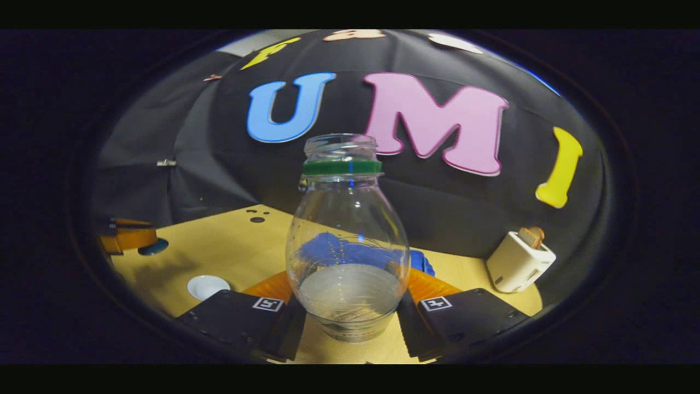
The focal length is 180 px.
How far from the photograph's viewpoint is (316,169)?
71mm

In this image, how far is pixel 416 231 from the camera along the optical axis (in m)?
0.456

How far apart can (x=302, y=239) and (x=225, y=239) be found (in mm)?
457

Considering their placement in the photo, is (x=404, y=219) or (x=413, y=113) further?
(x=404, y=219)

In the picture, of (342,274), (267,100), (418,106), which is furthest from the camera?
(267,100)

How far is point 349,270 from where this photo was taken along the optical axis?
2.78 inches

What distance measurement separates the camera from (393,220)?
0.079 m

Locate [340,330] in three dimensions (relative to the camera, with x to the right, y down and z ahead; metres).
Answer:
(-0.006, 0.091, 0.079)

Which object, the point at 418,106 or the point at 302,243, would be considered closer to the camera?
the point at 302,243

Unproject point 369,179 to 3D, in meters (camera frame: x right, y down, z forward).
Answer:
(0.008, -0.011, 0.074)

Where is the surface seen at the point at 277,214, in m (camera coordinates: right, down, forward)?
(-0.275, 0.055, 0.607)

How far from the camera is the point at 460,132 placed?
329 mm

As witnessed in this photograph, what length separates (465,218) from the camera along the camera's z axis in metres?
0.395

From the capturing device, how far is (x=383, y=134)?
38.5cm

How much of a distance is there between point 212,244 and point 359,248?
47.0 cm

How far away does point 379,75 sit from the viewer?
0.330m

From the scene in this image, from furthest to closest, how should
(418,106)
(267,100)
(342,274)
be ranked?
(267,100), (418,106), (342,274)

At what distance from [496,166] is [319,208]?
1.544 ft

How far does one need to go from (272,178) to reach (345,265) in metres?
0.555

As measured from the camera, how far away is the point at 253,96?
427 millimetres

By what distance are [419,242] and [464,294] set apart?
432 mm

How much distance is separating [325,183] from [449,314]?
8.9 centimetres

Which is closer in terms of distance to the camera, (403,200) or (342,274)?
(342,274)
